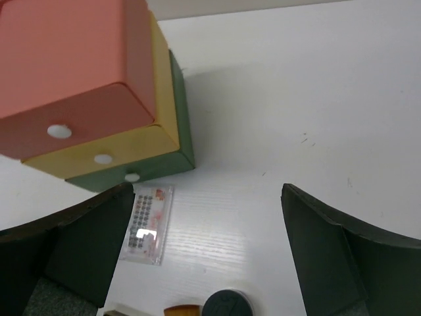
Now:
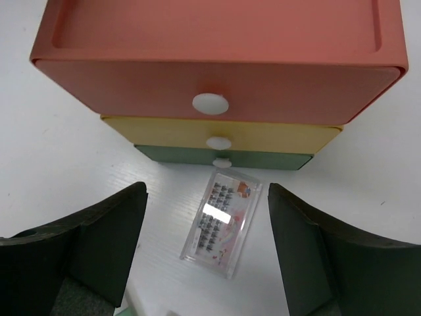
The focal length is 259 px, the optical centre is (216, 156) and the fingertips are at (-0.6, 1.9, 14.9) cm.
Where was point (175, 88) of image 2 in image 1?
[36, 128]
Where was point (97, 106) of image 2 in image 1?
[11, 154]
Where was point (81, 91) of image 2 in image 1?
out of view
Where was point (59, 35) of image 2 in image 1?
out of view
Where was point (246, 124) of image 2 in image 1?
[103, 140]
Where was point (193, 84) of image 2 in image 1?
[41, 123]
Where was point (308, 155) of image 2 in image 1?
[177, 152]
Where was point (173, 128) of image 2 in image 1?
[69, 156]
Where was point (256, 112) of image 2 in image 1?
[96, 129]
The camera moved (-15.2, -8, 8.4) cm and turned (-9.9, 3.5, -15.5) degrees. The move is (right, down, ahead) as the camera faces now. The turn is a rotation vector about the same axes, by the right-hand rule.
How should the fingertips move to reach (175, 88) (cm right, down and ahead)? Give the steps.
In image 1: (36, 128)
Lens distortion: small
Without the rotation = (36, 128) rotated by (9.9, -3.5, 15.5) degrees = (23, 24)
Shift in x = 23 - 175 = -152 px
Pixels from centre = 23 - 216 = -193 px
Depth = (focal length * move right - pixels from centre * move ahead) / shift = (259 * (-15.2) - (-193) * 8.4) / (-152) = (-3936.8 - (-1621.2)) / (-152) = -2315.6 / (-152) = 15.2 cm
Right of the camera = (x - centre x) * depth / focal length = (175 - 216) * 15.2 / 259 = -2.4 cm
Down from the camera = (y - centre y) * depth / focal length = (88 - 156) * 15.2 / 259 = -4.0 cm
Offset = (right, down, depth) - fingertips = (-2.4, -4.0, 15.2) - (-0.6, 1.9, 14.9) = (-1.8, -5.9, 0.3) cm
Between the fingers? no
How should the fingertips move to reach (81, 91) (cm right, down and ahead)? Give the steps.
In image 1: out of view, so can't triangulate
Depth ≈ 16.1 cm
Right of the camera = (x - centre x) * depth / focal length = (81 - 216) * 16.1 / 259 = -8.4 cm
Down from the camera = (y - centre y) * depth / focal length = (91 - 156) * 16.1 / 259 = -4.0 cm
Offset = (right, down, depth) - fingertips = (-8.4, -4.0, 16.1) - (-0.6, 1.9, 14.9) = (-7.8, -5.9, 1.2) cm
Between the fingers? no
